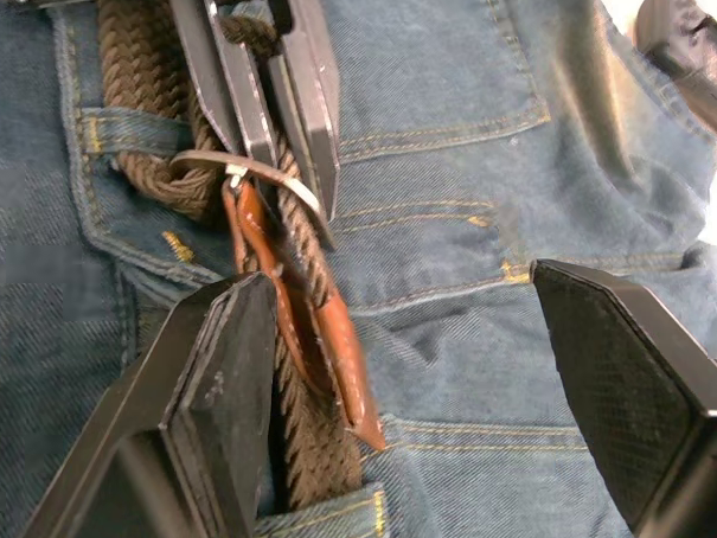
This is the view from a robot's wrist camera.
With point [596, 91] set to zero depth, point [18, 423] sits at -6.5 in.
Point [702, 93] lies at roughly 15.0 in from the camera.
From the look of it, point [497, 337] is 7.8 in from the camera.
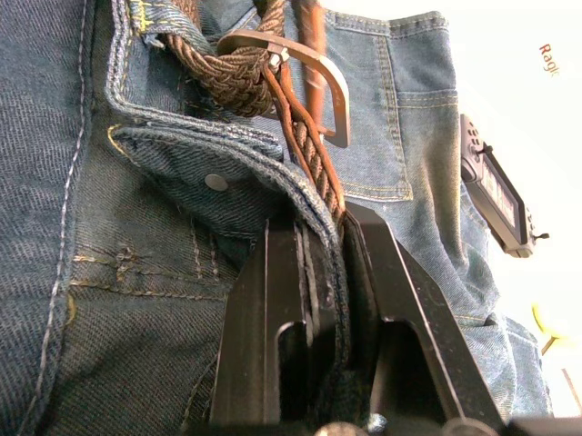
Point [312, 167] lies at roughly 3.1 in from the camera.
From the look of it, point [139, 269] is 3.6 in from the camera.
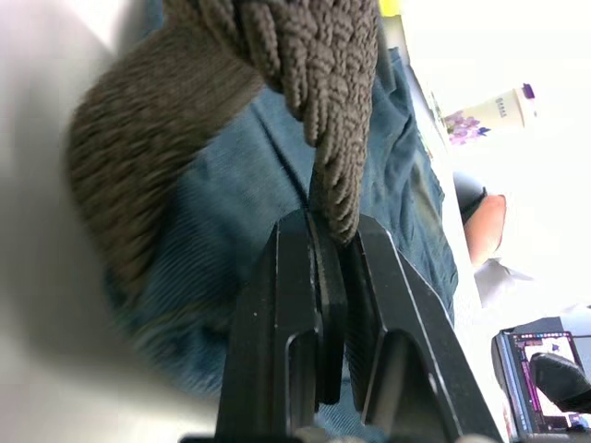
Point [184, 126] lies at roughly 3.5 in from the camera.
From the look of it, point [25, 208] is 3.2 in from the camera.
